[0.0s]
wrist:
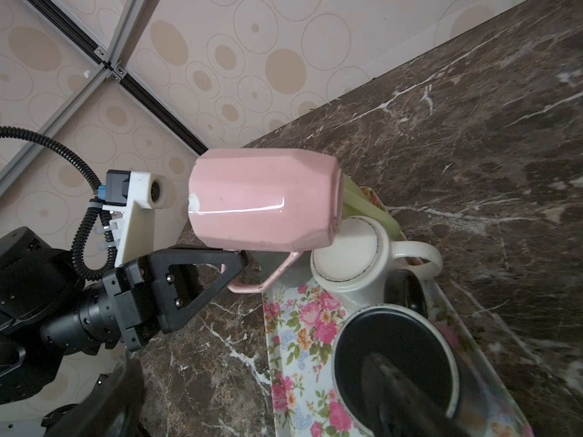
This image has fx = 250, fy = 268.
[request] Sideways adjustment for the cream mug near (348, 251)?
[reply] right: 94 millimeters
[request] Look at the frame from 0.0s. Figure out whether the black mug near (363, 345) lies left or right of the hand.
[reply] right
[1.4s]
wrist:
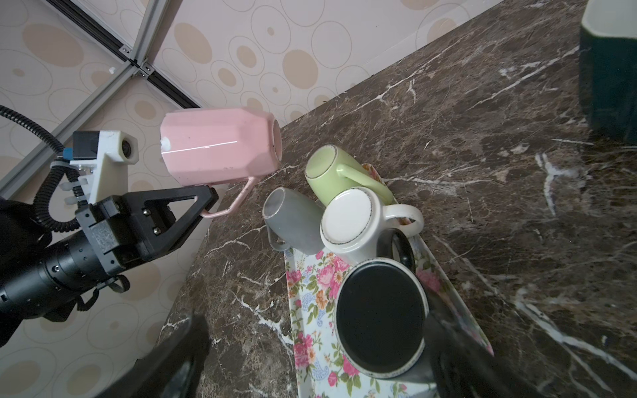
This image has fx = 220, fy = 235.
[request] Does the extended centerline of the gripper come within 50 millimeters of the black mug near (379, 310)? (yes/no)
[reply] no
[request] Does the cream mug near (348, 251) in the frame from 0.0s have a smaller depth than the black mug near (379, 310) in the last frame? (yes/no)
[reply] no
